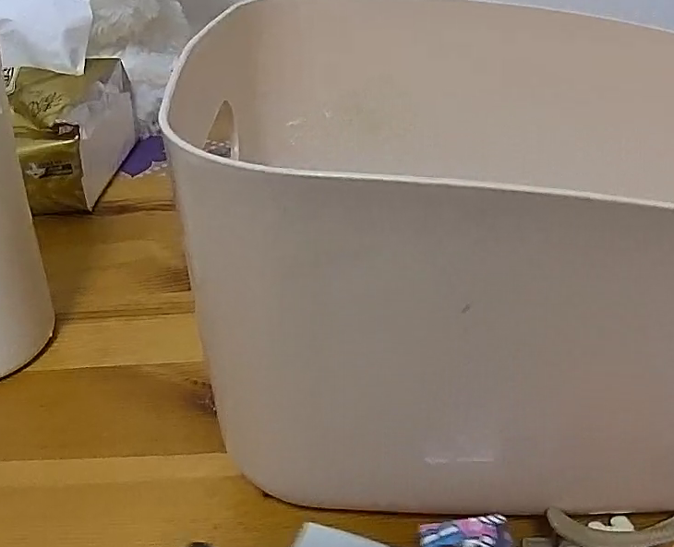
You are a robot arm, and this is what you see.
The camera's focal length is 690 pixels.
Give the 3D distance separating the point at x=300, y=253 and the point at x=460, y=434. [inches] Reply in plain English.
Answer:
About 2.7 inches, straight-line.
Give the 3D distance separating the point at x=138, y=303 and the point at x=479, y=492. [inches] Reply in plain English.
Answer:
About 7.0 inches, straight-line.
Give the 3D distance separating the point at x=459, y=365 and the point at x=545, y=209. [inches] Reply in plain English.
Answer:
About 1.8 inches, straight-line.
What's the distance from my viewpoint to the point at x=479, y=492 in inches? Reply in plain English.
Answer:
7.4 inches, roughly.
